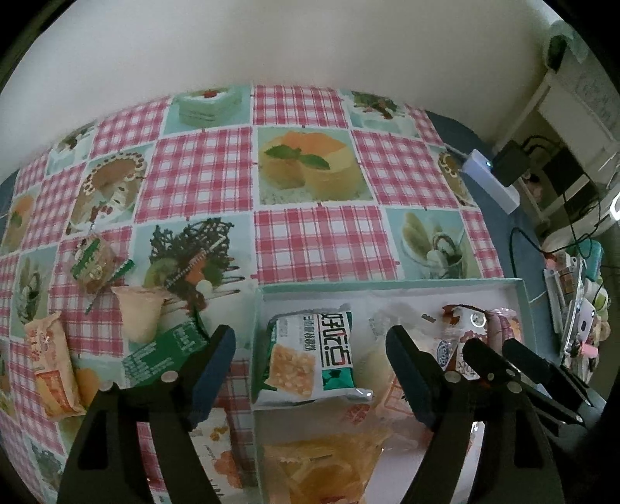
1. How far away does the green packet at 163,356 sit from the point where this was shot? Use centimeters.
12.9 cm
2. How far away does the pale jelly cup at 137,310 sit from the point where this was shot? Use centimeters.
13.1 cm
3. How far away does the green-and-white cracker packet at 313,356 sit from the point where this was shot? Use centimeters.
13.2 cm
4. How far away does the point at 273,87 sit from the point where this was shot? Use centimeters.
26.5 cm
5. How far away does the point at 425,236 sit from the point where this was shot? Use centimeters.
22.9 cm
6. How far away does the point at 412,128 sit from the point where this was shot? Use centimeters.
29.8 cm
